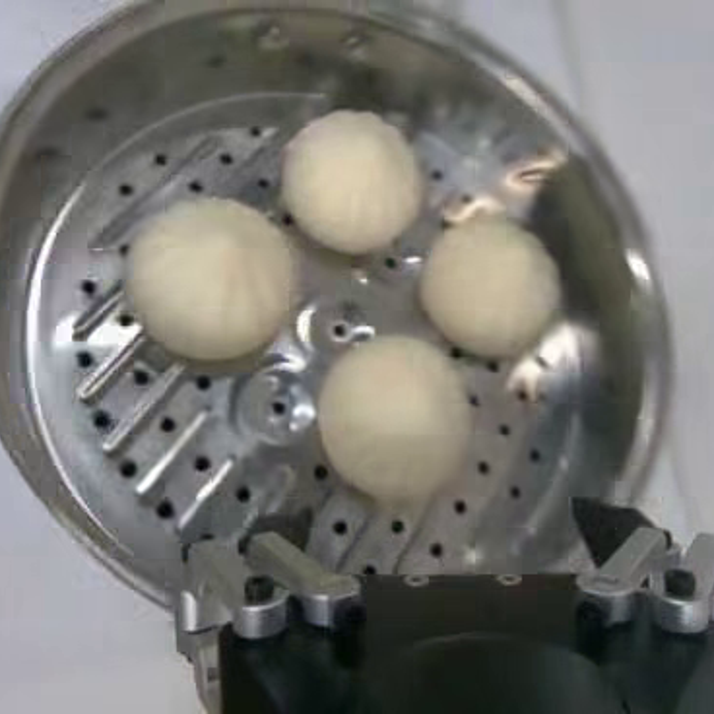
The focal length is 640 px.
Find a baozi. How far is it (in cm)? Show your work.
Location: (396, 416)
Edges: (359, 346), (432, 492)
Span in pixels = √((432 - 359)² + (492 - 346)²) = 163 px
Real span ≈ 7.2 cm
Distance = focal length · real span / span in pixels = 640 · 7.2 / 163 = 28.3 cm
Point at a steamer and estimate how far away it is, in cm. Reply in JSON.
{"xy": [183, 437], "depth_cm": 28.4}
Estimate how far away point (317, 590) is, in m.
0.150
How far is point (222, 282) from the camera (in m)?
0.270
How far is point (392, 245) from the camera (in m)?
0.352
